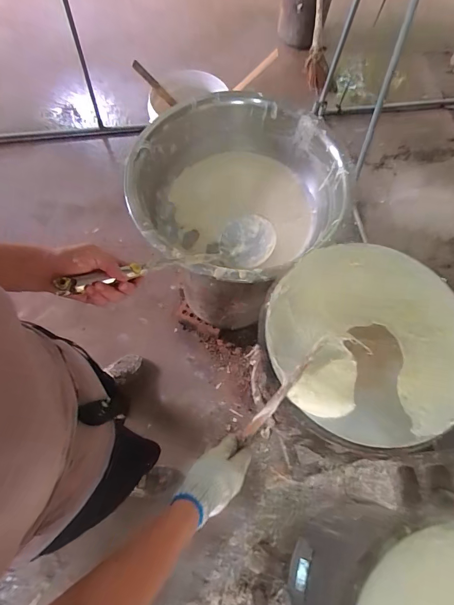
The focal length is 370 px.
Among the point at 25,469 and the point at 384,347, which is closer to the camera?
the point at 25,469

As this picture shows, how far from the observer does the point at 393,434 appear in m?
0.633

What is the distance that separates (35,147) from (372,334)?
1964 mm

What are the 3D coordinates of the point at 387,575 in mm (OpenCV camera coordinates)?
(237, 403, 548)

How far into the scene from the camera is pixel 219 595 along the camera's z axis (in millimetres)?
1194

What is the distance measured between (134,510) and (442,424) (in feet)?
3.296

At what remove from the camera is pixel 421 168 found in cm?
198.0

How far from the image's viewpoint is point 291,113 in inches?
39.99

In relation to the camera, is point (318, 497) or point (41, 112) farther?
point (41, 112)

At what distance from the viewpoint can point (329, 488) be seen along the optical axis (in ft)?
4.370

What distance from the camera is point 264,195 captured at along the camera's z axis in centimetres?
112.4

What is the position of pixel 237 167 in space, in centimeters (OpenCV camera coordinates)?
(3.1, -41.1, 113.1)

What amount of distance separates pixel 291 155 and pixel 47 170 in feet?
4.691

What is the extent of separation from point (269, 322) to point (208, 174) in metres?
0.612

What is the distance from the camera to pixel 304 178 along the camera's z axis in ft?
3.532

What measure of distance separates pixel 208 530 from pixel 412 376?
982 mm

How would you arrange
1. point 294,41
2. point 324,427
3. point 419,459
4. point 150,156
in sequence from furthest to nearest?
point 294,41 > point 419,459 > point 150,156 > point 324,427

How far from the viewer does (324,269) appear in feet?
2.473

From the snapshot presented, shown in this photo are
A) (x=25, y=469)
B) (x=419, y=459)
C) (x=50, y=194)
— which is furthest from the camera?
(x=50, y=194)

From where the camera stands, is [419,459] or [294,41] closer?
[419,459]

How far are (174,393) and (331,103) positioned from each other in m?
1.781

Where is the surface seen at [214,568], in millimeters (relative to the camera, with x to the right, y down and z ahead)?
(-40, 874, 1223)

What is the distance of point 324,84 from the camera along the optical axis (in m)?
2.087
